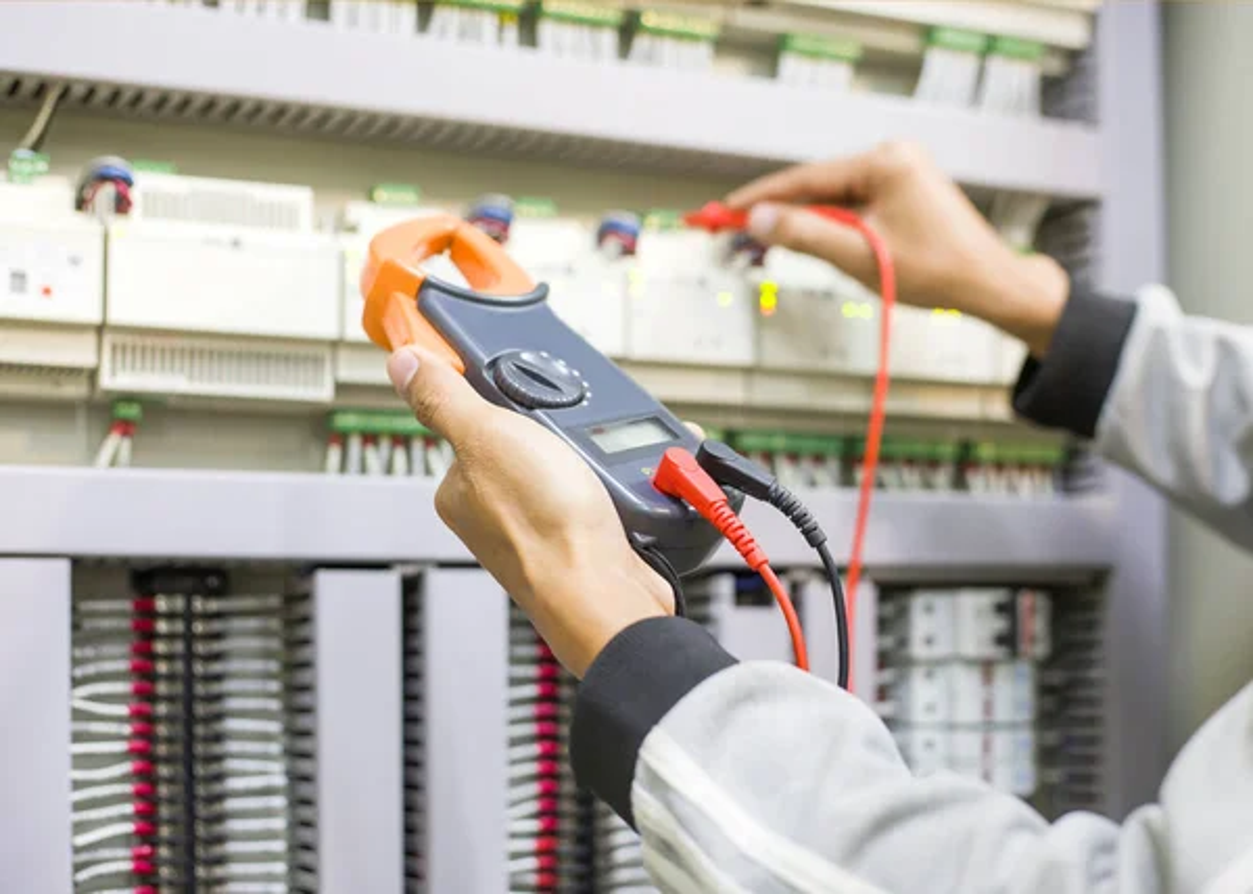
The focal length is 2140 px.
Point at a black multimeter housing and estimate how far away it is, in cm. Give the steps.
Location: (577, 406)
Edge pixels: (427, 276), (715, 544)
Size in the image = √((715 − 427)² + (544 − 276)²) = 393 px
True size ≈ 18.4 cm
Depth = focal length × true size / size in the image = 2140 × 18.4 / 393 = 100.2 cm
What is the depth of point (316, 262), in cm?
113.1
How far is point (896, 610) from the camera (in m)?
1.304
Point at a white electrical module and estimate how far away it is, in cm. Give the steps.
Location: (220, 291)
Edge pixels: (107, 266), (339, 318)
Size in the image = √((339 − 107)² + (318 − 266)²) = 238 px
True size ≈ 12.4 cm
Depth = focal length × true size / size in the image = 2140 × 12.4 / 238 = 111.5 cm
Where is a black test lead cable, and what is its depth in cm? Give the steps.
Location: (794, 512)
Edge pixels: (719, 441), (846, 688)
Size in the image = √((846 − 719)² + (688 − 441)²) = 278 px
True size ≈ 12.4 cm
Depth = focal length × true size / size in the image = 2140 × 12.4 / 278 = 95.5 cm
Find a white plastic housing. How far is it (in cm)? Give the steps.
Location: (222, 280)
Edge pixels: (107, 270), (339, 291)
Size in the image = √((339 − 107)² + (291 − 270)²) = 233 px
True size ≈ 12.0 cm
Depth = focal length × true size / size in the image = 2140 × 12.0 / 233 = 110.2 cm
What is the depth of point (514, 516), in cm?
91.8
